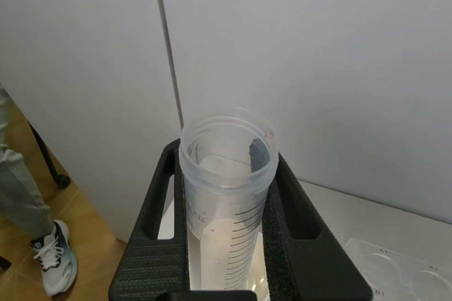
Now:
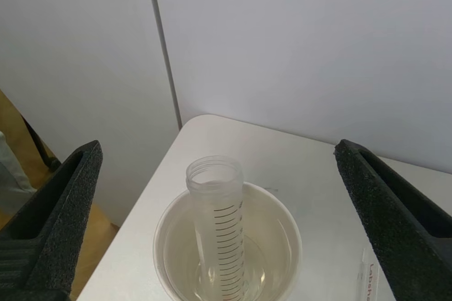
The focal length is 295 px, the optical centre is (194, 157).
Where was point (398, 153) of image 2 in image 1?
[360, 192]
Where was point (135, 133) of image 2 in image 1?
[148, 164]
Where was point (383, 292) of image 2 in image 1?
hidden
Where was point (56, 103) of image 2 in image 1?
[79, 136]
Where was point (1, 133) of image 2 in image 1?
[20, 156]
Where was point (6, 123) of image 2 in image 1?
[16, 141]
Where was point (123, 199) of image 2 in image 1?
[131, 217]
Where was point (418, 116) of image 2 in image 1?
[370, 167]
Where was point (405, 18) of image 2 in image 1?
[352, 105]
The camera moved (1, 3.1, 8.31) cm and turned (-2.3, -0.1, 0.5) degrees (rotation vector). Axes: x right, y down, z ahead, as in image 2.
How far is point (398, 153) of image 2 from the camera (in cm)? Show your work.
Same point in image 1: (360, 192)
Lens distortion: small
Corrected for the turn = (360, 192) rotated by (2.3, 0.1, -0.5) degrees = (360, 179)
Parallax in x = 360 - 398 = -38 px
Pixels from centre = 360 - 194 = 166 px
Depth = (focal length * move right - pixels from centre * move ahead) / parallax = (295 * 1 - 166 * 8.31) / (-38) = (295 - 1379.46) / (-38) = -1084.46 / (-38) = 28.5 cm
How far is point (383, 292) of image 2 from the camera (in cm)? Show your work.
Same point in image 1: hidden, so can't triangulate
Estimated depth ~ 21.1 cm
